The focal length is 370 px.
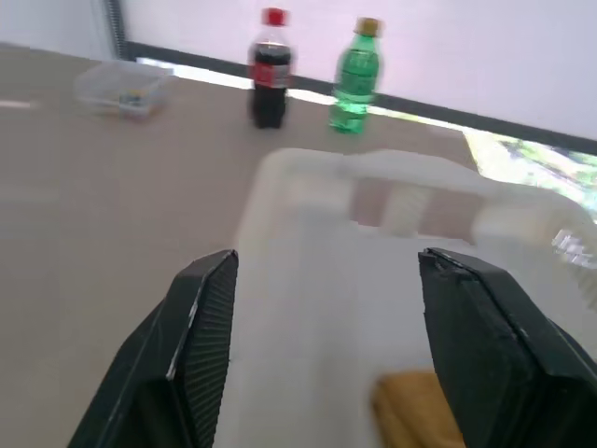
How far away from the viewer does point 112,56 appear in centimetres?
86.9

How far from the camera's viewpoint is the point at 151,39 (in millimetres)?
852

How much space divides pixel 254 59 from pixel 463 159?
0.36 meters

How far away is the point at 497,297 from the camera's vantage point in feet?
0.23

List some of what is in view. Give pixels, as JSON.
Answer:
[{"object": "sock", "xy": [410, 406]}]

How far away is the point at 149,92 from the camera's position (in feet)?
1.86

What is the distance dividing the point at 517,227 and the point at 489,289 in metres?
0.31

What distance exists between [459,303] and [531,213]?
12.03 inches

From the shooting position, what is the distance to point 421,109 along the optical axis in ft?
2.67

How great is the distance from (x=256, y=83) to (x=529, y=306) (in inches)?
19.78

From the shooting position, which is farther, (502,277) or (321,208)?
(321,208)

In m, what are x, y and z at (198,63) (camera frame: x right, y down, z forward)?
(-0.224, -0.379, 0.862)

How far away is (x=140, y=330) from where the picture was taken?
0.218 ft

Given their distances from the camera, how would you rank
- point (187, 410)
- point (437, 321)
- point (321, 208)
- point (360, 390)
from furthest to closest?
point (321, 208) → point (360, 390) → point (437, 321) → point (187, 410)

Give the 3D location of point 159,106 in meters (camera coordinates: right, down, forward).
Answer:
(-0.208, -0.182, 0.567)

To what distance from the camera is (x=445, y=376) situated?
0.268 feet

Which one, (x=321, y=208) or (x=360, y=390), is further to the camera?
(x=321, y=208)

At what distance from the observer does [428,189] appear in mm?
327
